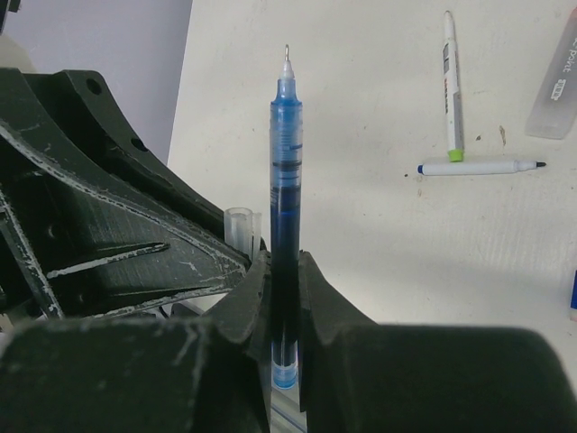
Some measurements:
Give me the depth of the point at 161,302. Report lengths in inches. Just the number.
5.6

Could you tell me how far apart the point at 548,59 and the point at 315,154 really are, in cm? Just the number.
21.8

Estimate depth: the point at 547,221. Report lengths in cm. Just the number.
22.6

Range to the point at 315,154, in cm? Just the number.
39.4

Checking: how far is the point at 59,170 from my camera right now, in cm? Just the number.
12.4

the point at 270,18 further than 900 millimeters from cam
No

